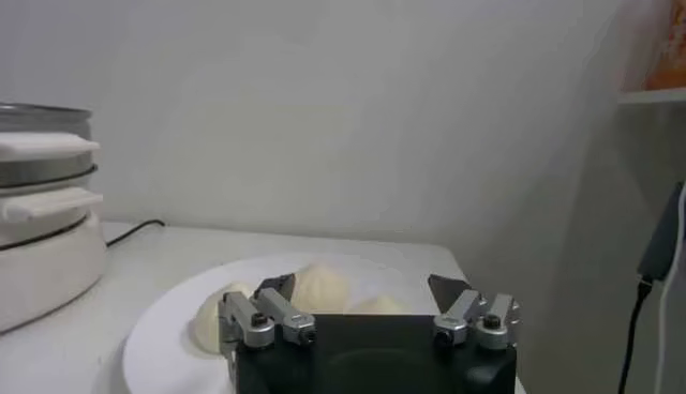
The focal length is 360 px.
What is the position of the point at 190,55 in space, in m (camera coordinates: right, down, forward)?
(-0.267, -0.249, 0.602)

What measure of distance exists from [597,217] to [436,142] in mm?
328

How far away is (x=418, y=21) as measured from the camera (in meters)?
0.56

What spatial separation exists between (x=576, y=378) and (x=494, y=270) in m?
0.31

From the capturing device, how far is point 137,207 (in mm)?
698

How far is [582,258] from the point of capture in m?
0.66

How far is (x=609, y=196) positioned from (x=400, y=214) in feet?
1.23

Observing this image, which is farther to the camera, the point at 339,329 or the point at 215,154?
the point at 215,154

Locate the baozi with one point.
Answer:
(323, 287)

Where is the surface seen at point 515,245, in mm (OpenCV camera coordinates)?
(314, 83, 662)

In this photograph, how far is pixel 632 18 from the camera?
0.55 m

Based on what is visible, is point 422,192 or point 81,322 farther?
point 422,192

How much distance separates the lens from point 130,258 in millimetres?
564

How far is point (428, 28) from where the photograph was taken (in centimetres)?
56.7

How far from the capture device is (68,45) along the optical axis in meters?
0.61

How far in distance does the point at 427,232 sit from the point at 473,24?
360mm

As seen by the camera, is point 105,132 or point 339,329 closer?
point 339,329

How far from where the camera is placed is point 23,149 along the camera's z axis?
0.31 metres
